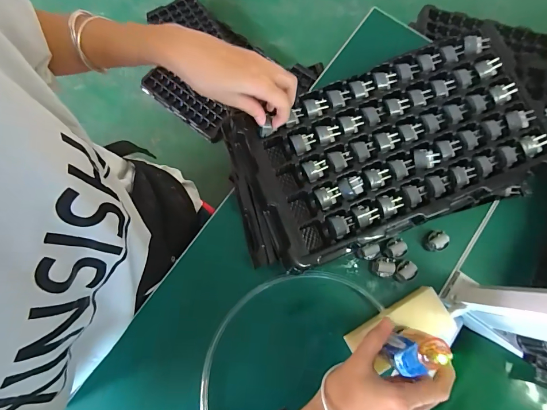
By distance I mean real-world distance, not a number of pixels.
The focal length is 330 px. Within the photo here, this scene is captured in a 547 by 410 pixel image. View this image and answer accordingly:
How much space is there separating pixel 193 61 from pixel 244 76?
5.0cm

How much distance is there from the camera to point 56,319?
9.41 inches

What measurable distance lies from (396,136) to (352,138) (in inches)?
2.22

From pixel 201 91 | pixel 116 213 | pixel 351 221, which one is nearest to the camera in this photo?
pixel 116 213

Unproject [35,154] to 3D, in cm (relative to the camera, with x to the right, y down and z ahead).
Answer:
(-15.7, -3.4, 21.5)

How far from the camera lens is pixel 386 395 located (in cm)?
30.9

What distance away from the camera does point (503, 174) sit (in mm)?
393

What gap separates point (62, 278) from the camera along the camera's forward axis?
243 millimetres

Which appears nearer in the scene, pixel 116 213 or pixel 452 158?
pixel 116 213

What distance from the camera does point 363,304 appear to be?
16.23 inches

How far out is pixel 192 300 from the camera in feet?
1.36

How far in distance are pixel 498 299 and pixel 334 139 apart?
0.24 metres

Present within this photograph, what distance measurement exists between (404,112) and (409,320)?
0.830ft

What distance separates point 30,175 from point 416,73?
1.408 feet

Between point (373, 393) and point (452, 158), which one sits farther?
point (452, 158)

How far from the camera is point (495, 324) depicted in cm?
38.9

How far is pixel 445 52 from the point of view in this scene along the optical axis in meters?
0.43

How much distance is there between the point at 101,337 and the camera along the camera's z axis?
357 mm

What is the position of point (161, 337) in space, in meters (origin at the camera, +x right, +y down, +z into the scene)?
(-0.138, 0.162, 0.401)

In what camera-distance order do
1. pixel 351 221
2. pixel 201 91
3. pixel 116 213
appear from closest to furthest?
1. pixel 116 213
2. pixel 201 91
3. pixel 351 221

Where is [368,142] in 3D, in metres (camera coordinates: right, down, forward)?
(0.117, -0.078, 0.410)

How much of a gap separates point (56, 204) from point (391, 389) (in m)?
0.33
